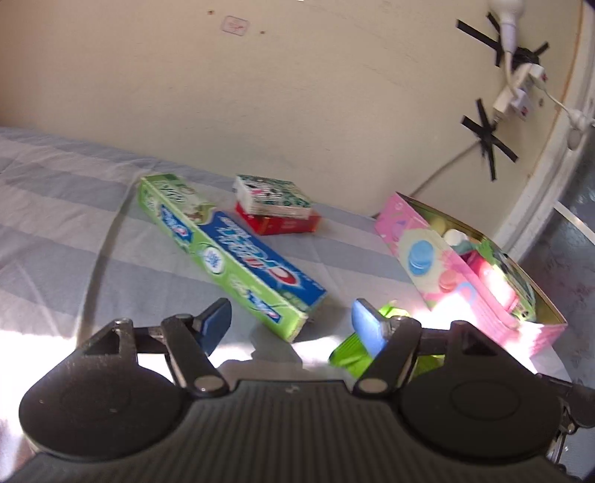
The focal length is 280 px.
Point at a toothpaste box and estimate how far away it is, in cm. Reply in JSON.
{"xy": [226, 248], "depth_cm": 20.0}
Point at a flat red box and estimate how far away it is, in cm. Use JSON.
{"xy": [282, 223], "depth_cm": 30.3}
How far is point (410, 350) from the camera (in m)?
0.073
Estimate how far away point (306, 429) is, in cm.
4.7
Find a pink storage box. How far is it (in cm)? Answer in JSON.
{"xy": [438, 267], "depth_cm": 30.4}
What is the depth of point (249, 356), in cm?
16.6
